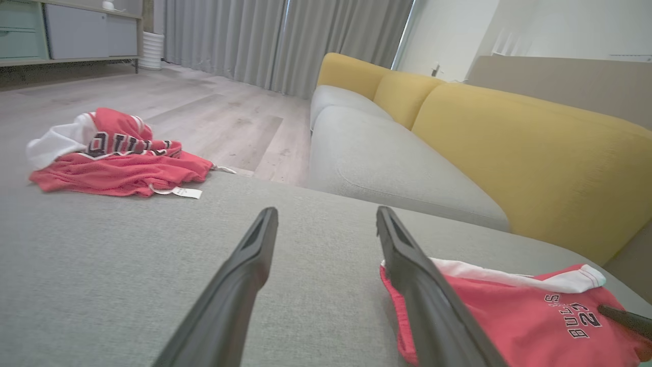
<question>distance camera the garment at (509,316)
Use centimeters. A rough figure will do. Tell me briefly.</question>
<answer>Approximately 25 cm.</answer>
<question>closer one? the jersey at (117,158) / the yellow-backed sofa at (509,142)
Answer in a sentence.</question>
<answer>It's the jersey.</answer>
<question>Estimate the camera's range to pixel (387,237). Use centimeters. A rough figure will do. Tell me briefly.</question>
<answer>Close to 9 cm.</answer>
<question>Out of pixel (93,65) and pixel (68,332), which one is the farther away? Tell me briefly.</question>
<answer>Farther: pixel (93,65)</answer>
